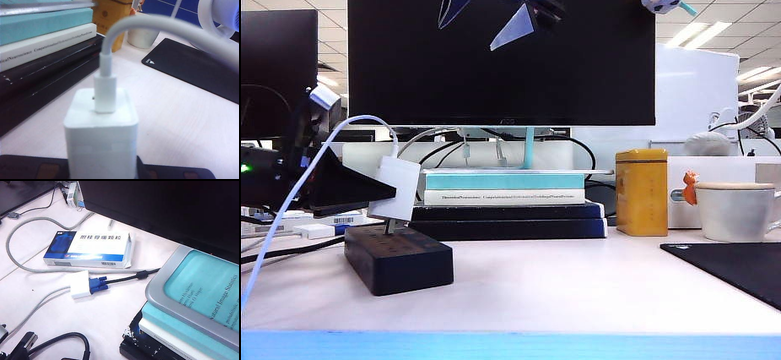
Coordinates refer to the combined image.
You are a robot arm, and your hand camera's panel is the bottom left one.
<question>Estimate the camera's range to the medicine box at <89, 250>.
Options: 52.9 cm | 35.5 cm</question>
<answer>52.9 cm</answer>
<question>Say how far the medicine box at <89, 250> is from pixel <163, 280>.
Options: 24.1 cm | 40.1 cm | 14.4 cm</question>
<answer>24.1 cm</answer>
<question>Is pixel <84, 347> more than 30 cm from where the picture was taken?
Options: Yes | No</question>
<answer>Yes</answer>
<question>For the log: distance between pixel <204, 269> and pixel <69, 322>?
Options: 17.5 cm | 39.9 cm | 26.4 cm</question>
<answer>26.4 cm</answer>
<question>How far is pixel <181, 303> located from pixel <137, 346>?
Options: 17.7 cm | 4.9 cm | 33.6 cm | 9.4 cm</question>
<answer>9.4 cm</answer>
<question>What is the depth value of pixel <69, 322>?
Options: 194.0 cm | 409.0 cm | 43.6 cm | 92.0 cm</question>
<answer>43.6 cm</answer>
